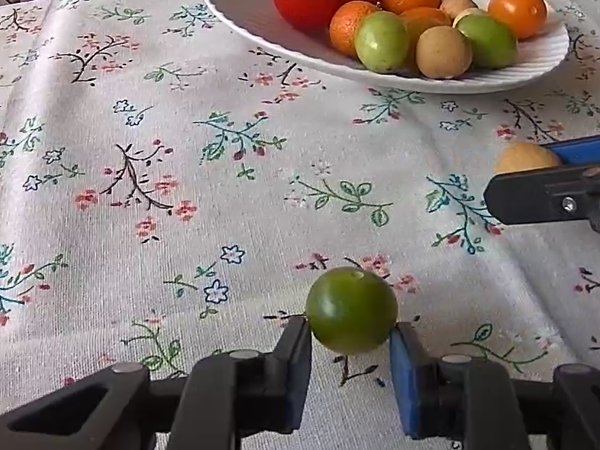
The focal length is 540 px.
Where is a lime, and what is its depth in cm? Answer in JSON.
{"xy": [352, 308], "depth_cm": 14.8}
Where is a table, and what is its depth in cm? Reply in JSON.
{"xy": [3, 163], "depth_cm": 22.1}
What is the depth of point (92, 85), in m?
0.264
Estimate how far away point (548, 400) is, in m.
0.091
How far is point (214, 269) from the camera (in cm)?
19.5
